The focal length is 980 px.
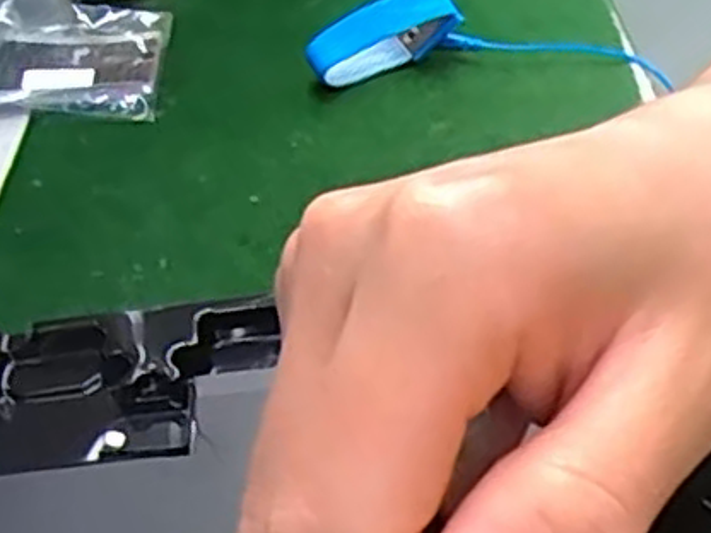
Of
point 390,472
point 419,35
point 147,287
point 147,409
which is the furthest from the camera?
point 419,35

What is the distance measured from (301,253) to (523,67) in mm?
353

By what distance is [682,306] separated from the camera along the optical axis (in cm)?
14.8

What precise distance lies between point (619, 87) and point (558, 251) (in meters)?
0.357

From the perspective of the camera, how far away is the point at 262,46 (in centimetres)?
52.1

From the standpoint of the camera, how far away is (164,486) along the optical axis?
0.246 meters

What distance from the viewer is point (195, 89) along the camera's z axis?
1.578 ft

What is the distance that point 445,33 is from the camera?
48.5 centimetres

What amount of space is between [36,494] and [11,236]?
189 mm

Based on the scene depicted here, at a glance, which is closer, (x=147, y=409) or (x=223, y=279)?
(x=147, y=409)

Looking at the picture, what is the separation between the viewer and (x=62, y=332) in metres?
0.280

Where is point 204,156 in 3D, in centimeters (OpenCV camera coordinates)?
(-6.8, -5.0, 44.0)

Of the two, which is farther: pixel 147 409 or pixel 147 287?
pixel 147 287

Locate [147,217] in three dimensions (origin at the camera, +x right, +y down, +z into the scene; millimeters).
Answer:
(-88, -21, 412)

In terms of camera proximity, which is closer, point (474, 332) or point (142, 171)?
point (474, 332)

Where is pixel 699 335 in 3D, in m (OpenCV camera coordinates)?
(0.050, 0.010, 0.148)

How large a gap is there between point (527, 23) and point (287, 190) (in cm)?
18.6

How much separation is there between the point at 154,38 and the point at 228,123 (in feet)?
0.298

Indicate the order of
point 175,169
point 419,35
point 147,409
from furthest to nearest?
1. point 419,35
2. point 175,169
3. point 147,409

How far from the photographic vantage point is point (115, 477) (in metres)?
0.248

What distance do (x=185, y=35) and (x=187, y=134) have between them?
9.7cm

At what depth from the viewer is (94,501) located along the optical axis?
242 millimetres

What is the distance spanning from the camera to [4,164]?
17.88 inches
